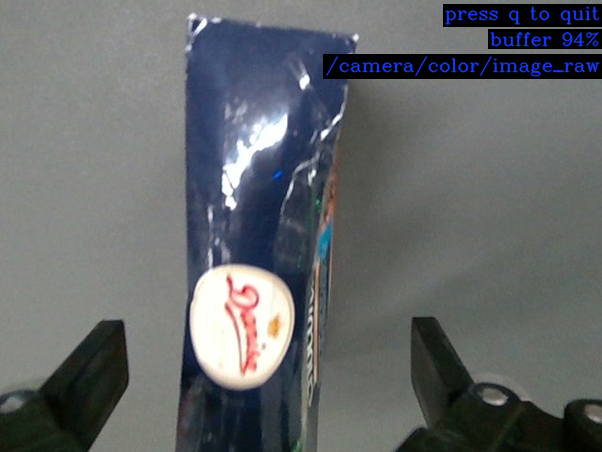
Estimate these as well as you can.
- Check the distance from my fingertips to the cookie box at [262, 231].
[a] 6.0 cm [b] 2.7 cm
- a
